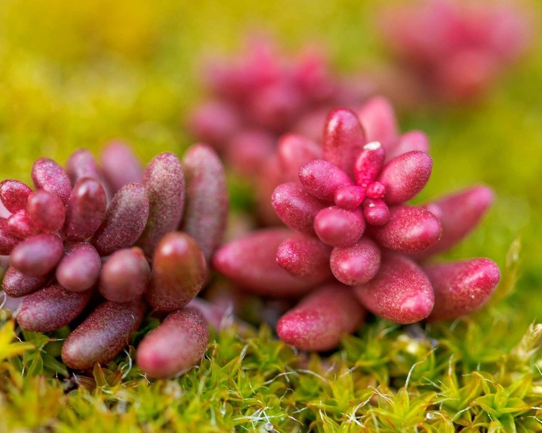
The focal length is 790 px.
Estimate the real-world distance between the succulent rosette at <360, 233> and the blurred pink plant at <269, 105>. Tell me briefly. I get 0.028 metres.
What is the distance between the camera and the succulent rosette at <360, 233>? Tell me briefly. 0.071 metres, roughly.
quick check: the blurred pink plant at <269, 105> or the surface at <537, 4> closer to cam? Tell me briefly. That would be the blurred pink plant at <269, 105>.
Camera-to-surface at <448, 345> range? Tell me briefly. About 0.078 metres from the camera.
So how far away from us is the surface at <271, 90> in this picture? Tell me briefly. 0.095 metres.
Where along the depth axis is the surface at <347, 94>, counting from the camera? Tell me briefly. Roughly 0.099 metres.
